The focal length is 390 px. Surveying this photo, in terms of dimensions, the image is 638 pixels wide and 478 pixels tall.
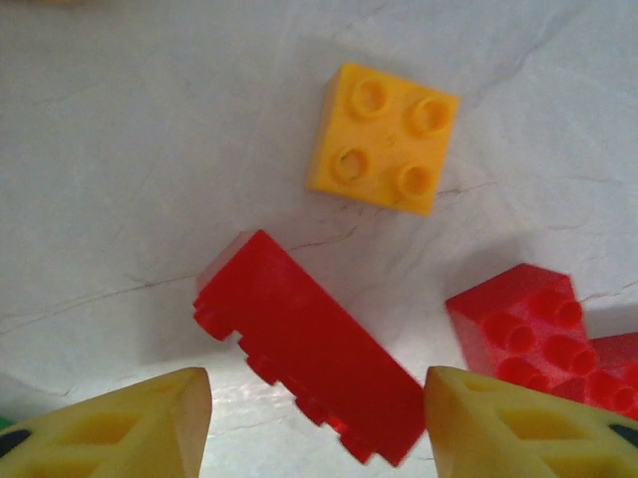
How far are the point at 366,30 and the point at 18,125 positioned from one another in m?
0.095

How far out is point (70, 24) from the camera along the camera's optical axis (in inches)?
3.82

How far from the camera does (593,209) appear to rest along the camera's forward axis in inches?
5.17

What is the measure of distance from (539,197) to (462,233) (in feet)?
0.097

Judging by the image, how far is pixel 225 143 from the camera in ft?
0.353

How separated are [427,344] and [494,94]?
81mm

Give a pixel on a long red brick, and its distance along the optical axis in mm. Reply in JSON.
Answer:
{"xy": [309, 344], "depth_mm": 87}

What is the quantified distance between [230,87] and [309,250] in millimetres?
50

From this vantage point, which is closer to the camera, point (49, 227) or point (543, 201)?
point (49, 227)

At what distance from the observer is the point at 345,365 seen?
90 millimetres

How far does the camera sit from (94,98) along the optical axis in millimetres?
100

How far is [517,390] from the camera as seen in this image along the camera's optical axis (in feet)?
0.247

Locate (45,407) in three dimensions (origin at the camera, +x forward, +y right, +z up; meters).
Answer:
(0.109, -0.075, -0.047)

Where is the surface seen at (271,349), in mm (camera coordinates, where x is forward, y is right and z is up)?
(85, -9, -24)

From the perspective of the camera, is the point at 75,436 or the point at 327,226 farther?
the point at 327,226

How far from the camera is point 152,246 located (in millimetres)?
108

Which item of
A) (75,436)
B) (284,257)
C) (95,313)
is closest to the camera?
(75,436)

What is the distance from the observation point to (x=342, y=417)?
0.293ft
